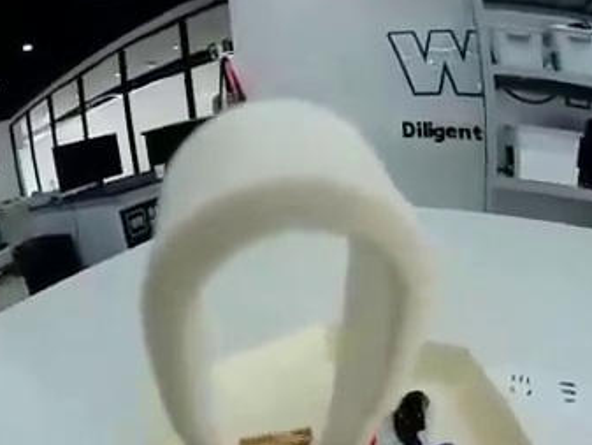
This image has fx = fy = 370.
Operator: Which is the closer of the two, the spot at pixel column 64, row 357 or the spot at pixel column 41, row 319?
A. the spot at pixel column 64, row 357
B. the spot at pixel column 41, row 319
Robot: A. the spot at pixel column 64, row 357
Operator: How much distance separates the camera from the spot at pixel column 547, row 183?
A. 0.77 meters
B. 2.52 meters
C. 4.56 meters
D. 1.39 meters
Robot: D. 1.39 meters
Operator: At what distance from the camera does the spot at pixel column 86, row 182 appear?
A. 2.47 meters
B. 3.59 meters
C. 1.17 meters
D. 1.70 meters
Robot: A. 2.47 meters
Operator: Estimate how far from the lens the spot at pixel column 483, row 148 is.
A. 0.56 meters
B. 3.76 meters
C. 1.06 meters
D. 2.00 meters
Robot: D. 2.00 meters
Operator: Estimate how far from the lens the spot at pixel column 534, row 203 is.
A. 2.53 meters
B. 1.73 meters
Robot: B. 1.73 meters
Operator: what is distance of the spot at pixel column 466, row 322 to the camera
A. 0.33 meters
B. 0.20 meters
Robot: A. 0.33 meters
Operator: need distance the spot at pixel column 534, row 203 to the spot at pixel column 547, row 183
A. 0.18 meters
B. 0.39 meters
Robot: B. 0.39 meters
